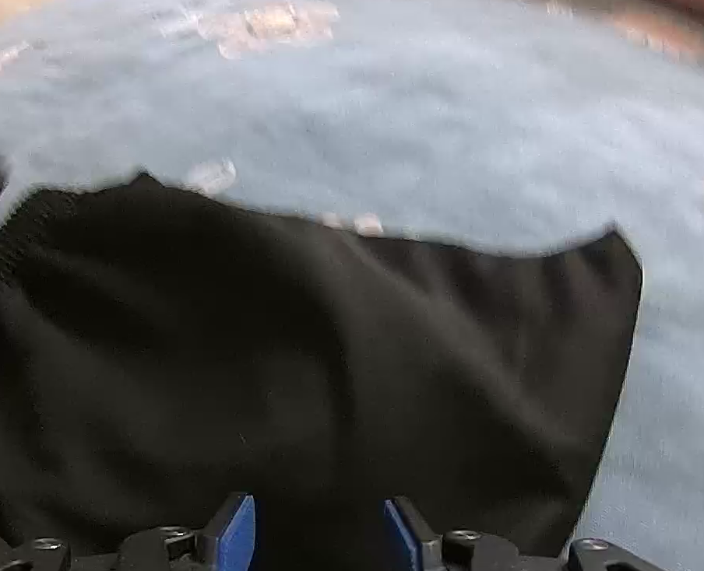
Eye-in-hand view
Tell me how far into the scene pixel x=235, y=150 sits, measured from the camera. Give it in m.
Depth: 0.412 m.
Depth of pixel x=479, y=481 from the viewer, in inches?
The depth is 7.8 in.
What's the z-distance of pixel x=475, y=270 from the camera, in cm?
It's about 28.3 cm away.
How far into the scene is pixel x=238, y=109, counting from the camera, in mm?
Pixel x=238, y=109 sits about 464 mm away.
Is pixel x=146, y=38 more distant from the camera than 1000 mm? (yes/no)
No
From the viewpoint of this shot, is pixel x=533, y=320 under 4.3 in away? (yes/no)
No
